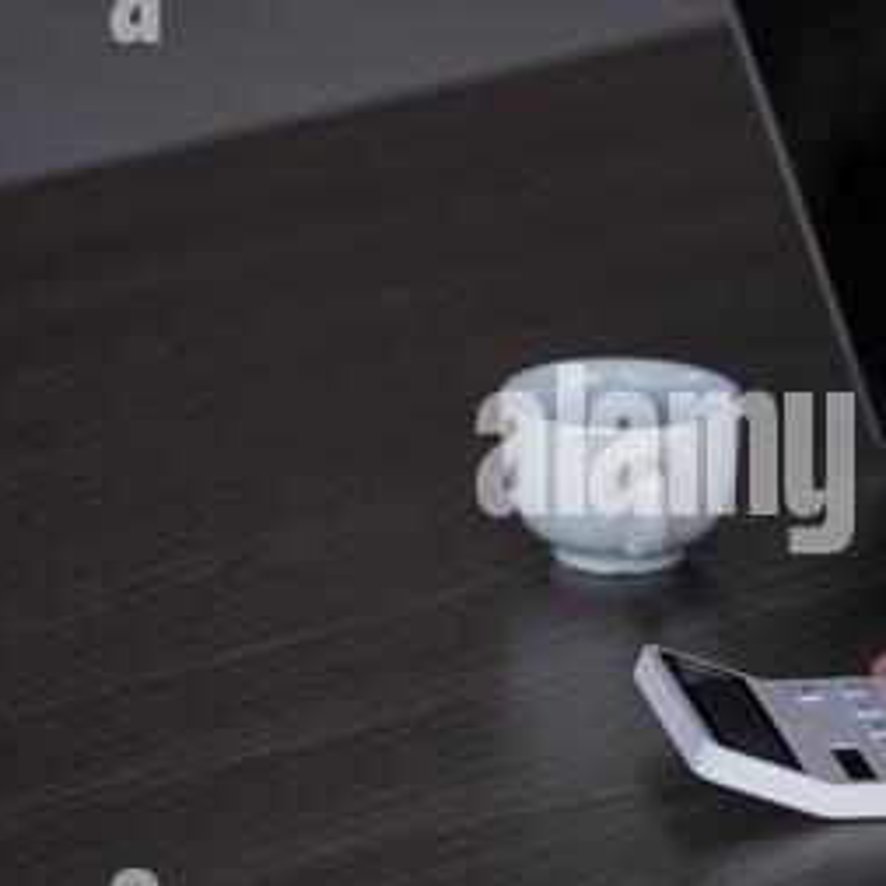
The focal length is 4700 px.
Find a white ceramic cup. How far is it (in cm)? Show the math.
Pixel: (621, 457)
Edge pixels: (502, 453), (733, 464)
Span in pixels = sqrt((733 - 502)^2 + (464 - 453)^2) = 231 px
Physical span ≈ 8.0 cm
Depth = focal length * physical span / span in pixels = 4700 * 8.0 / 231 = 162.8 cm
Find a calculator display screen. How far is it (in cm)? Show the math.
Pixel: (730, 709)
Edge pixels: (663, 653), (800, 768)
Span in pixels = sqrt((800 - 663)^2 + (768 - 653)^2) = 179 px
Physical span ≈ 5.8 cm
Depth = focal length * physical span / span in pixels = 4700 * 5.8 / 179 = 152.3 cm
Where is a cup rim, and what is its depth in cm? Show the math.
Pixel: (618, 362)
Edge pixels: (502, 383), (740, 390)
Span in pixels = sqrt((740 - 502)^2 + (390 - 383)^2) = 238 px
Physical span ≈ 8.5 cm
Depth = focal length * physical span / span in pixels = 4700 * 8.5 / 238 = 167.9 cm
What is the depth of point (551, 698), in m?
1.564
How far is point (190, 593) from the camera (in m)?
1.639
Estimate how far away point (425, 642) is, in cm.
160.3
